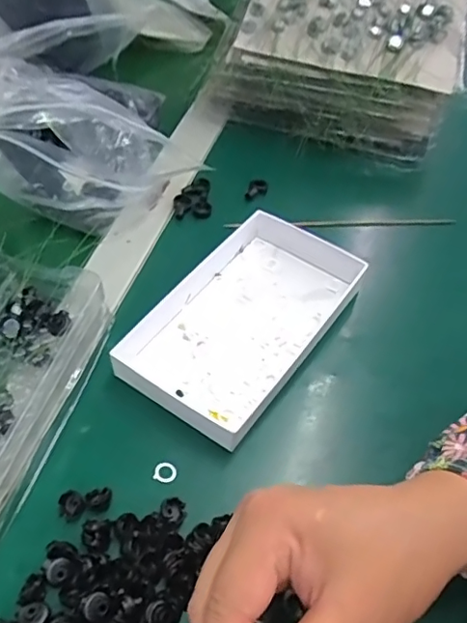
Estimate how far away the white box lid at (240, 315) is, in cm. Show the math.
Edge pixels: (306, 230), (165, 408)
True size ~ 16.2 cm
Apparent size = sqrt((306 - 165)**2 + (408 - 230)**2) = 227 px
Focal length ~ 550 px
Distance from the camera = focal length * true size / apparent size = 550 * 16.2 / 227 = 39.3 cm
